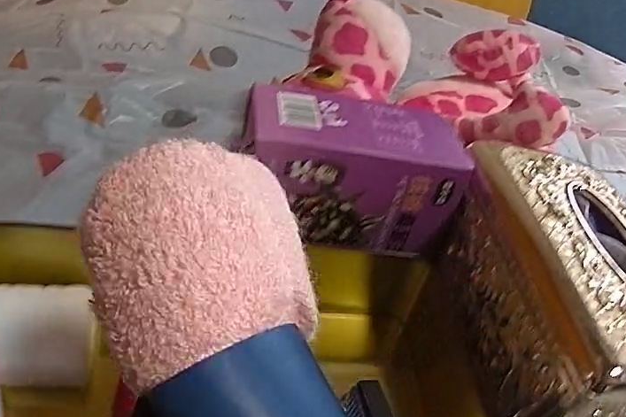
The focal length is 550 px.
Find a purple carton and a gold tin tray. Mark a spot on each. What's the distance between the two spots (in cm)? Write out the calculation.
Purple carton: pixel (375, 177), depth ≈ 26.9 cm
Gold tin tray: pixel (390, 325), depth ≈ 31.1 cm
Offset across the image ≈ 8.2 cm
Depth offset = 31.1 - 26.9 = 4.2 cm
Distance = sqrt(offset across the image^2 + depth offset^2) = sqrt(8.2^2 + 4.2^2) = 9.2 cm
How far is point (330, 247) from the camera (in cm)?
28.1
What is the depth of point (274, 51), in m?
0.569
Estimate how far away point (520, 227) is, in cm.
24.5
